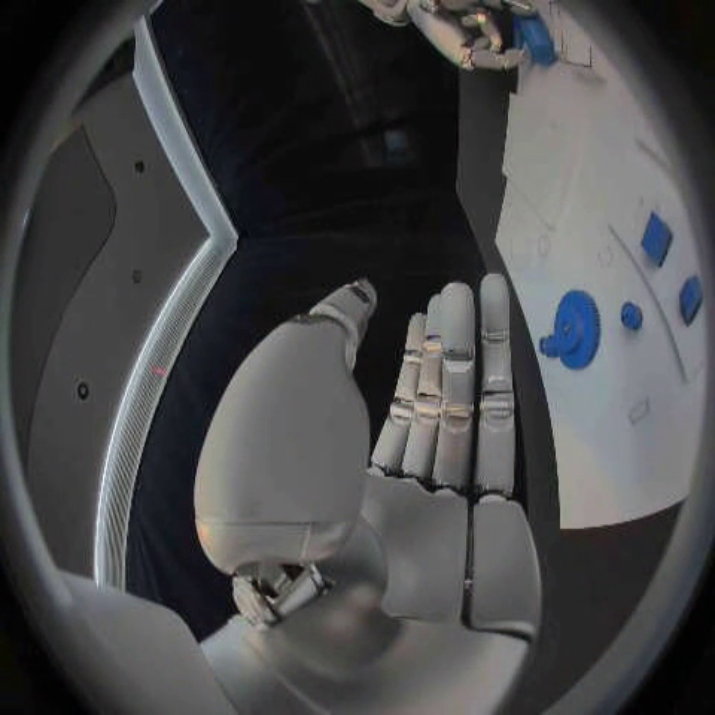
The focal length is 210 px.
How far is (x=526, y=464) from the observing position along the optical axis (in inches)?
8.65

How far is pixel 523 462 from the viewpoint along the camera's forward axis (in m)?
0.229

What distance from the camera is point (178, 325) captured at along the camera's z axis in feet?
3.689
